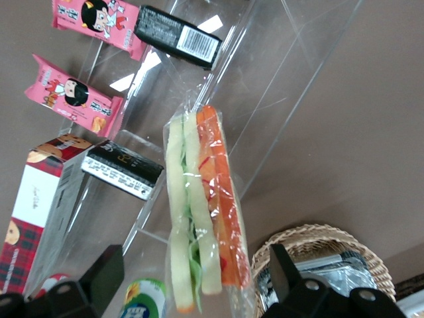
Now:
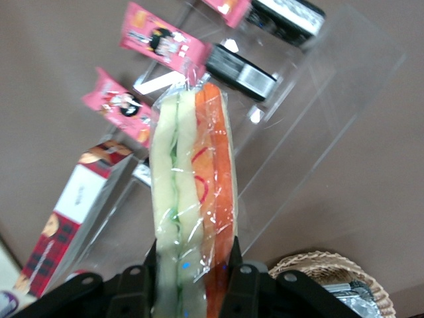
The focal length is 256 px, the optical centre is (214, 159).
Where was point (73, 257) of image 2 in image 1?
[49, 261]
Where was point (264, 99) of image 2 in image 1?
[212, 64]
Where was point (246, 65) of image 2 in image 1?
[182, 27]
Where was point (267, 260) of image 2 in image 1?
[256, 239]
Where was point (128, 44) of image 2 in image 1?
[61, 23]
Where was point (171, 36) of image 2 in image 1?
[109, 7]
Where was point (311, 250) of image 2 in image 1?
[299, 224]
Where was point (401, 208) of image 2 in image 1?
[391, 169]
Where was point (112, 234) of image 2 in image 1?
[91, 232]
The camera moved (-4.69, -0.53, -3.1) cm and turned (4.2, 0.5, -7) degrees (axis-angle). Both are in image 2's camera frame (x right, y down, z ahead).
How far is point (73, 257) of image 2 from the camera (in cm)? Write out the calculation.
In image 1: (49, 261)
Lens distortion: small
With the camera's turn undone = (49, 261) rotated by (-4.2, -0.5, 7) degrees = (28, 262)
Parallax in x = 28 - 73 = -45 px
Pixels from centre = 28 - 214 = -186 px
Depth = (focal length * move right - pixels from centre * move ahead) / parallax = (256 * (-4.69) - (-186) * (-3.1)) / (-45) = (-1200.64 - 576.6) / (-45) = -1777.24 / (-45) = 39.5 cm
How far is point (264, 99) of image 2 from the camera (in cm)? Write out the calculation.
In image 1: (212, 64)
Lens distortion: small
With the camera's turn undone = (212, 64) rotated by (-4.2, -0.5, 7) degrees = (220, 85)
Parallax in x = 220 - 264 = -44 px
Pixels from centre = 220 - 214 = 6 px
Depth = (focal length * move right - pixels from centre * move ahead) / parallax = (256 * (-4.69) - 6 * (-3.1)) / (-44) = (-1200.64 - (-18.6)) / (-44) = -1182.04 / (-44) = 26.9 cm
